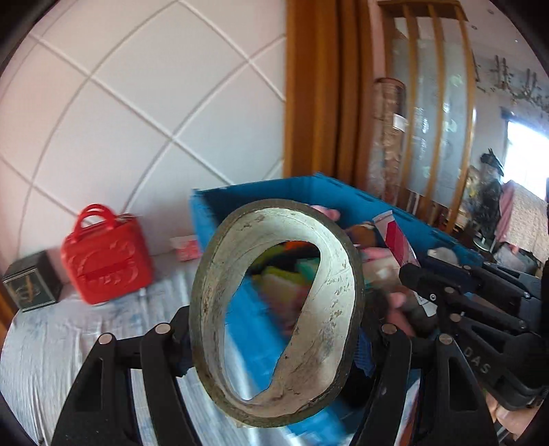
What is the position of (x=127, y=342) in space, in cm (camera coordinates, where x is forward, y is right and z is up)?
(6.5, -6.3, -4.8)

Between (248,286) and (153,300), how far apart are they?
1.621 feet

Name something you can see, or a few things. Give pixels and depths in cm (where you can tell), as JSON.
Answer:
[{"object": "bed", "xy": [69, 343]}, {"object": "red case", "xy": [106, 254], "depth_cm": 45.0}, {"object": "blue crate", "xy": [240, 202]}]

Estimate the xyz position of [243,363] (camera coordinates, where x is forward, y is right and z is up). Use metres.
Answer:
(0.401, -0.068, -0.295)

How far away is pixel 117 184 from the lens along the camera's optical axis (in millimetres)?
559

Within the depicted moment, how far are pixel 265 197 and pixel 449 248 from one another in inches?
19.50

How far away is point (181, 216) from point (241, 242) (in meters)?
0.724

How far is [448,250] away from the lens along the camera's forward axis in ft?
0.885

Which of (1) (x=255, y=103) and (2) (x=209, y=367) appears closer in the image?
(2) (x=209, y=367)

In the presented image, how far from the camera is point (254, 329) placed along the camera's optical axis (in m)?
0.192

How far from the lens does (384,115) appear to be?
95.6 cm

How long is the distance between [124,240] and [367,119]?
3.641ft

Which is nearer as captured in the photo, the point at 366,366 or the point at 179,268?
the point at 366,366

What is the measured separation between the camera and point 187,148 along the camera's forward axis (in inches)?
25.70

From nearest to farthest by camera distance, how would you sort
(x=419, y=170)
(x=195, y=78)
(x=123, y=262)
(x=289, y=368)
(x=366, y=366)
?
(x=366, y=366) < (x=289, y=368) < (x=123, y=262) < (x=195, y=78) < (x=419, y=170)

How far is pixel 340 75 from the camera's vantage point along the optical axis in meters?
0.679

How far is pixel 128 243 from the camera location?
0.486 m

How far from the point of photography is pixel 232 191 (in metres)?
0.553
